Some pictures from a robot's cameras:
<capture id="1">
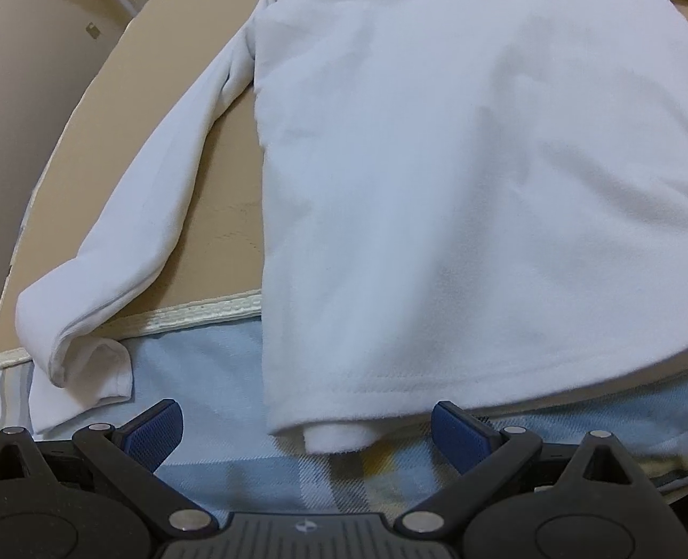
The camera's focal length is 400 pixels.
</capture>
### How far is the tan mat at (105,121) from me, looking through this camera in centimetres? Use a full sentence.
The camera's distance to the tan mat at (105,121) comes out to 41.9 cm.

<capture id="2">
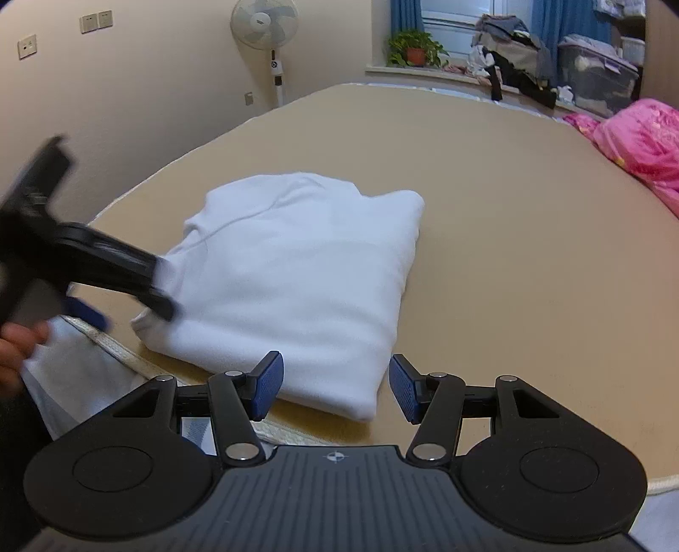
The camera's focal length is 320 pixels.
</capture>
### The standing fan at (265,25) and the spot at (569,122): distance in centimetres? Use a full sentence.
From the standing fan at (265,25) to the spot at (569,122) it is 180.5 cm.

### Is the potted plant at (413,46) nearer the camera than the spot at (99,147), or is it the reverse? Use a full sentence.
The potted plant at (413,46) and the spot at (99,147) differ in depth, and the closer of them is the spot at (99,147).

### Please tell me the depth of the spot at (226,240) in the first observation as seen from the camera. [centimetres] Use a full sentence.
The camera sees the spot at (226,240) in the first observation at a depth of 25.7 cm.

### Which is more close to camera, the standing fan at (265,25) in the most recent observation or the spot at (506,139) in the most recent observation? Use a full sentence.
Weighing the standing fan at (265,25) in the most recent observation against the spot at (506,139) in the most recent observation for camera distance, the nearer is the spot at (506,139) in the most recent observation.

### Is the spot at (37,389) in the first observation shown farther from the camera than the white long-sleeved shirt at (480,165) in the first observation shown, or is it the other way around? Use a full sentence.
As for the spot at (37,389) in the first observation shown and the white long-sleeved shirt at (480,165) in the first observation shown, the farther away is the spot at (37,389) in the first observation shown.

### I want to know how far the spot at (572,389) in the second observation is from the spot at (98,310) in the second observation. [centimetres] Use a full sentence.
Between the spot at (572,389) in the second observation and the spot at (98,310) in the second observation, the distance is 53.3 cm.

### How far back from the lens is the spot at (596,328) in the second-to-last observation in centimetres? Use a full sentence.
The scene depth at the spot at (596,328) in the second-to-last observation is 16.0 cm.

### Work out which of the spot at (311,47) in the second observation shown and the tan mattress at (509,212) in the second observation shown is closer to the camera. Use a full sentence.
Looking at the spot at (311,47) in the second observation shown and the tan mattress at (509,212) in the second observation shown, the camera sits closer to the tan mattress at (509,212) in the second observation shown.

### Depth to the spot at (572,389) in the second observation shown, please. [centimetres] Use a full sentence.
The image puts the spot at (572,389) in the second observation shown at a depth of 23.1 cm.

